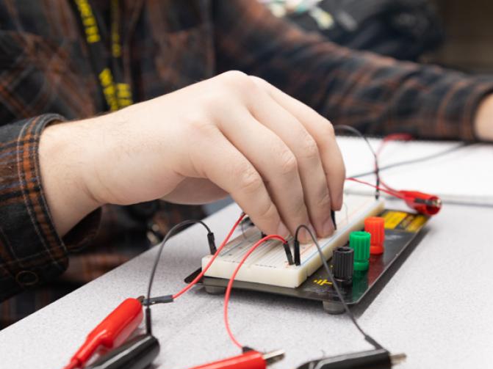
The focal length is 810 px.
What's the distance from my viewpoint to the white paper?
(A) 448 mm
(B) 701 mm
(B) 701 mm
